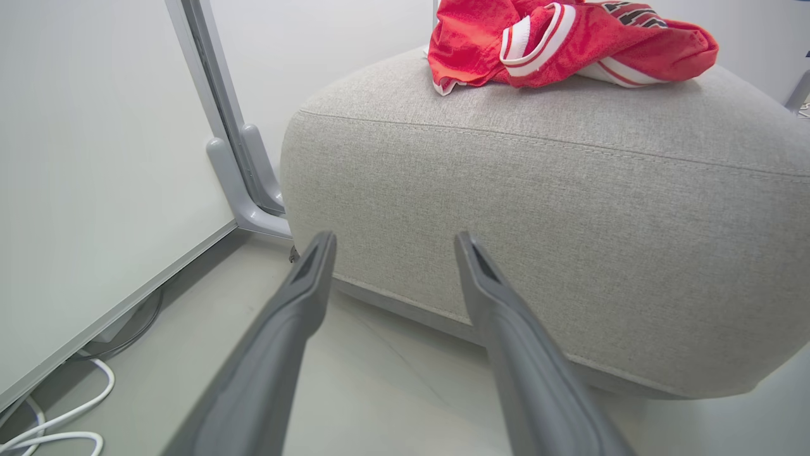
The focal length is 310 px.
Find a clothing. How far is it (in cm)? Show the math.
Location: (521, 43)
Edges: (429, 47), (717, 47)
Span in the image = 717 - 429 = 288 px
True span ≈ 25.8 cm
Depth = focal length · true span / span in the image = 310 · 25.8 / 288 = 27.8 cm
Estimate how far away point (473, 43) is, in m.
0.297
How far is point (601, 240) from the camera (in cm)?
24.3
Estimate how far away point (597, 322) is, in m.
0.279
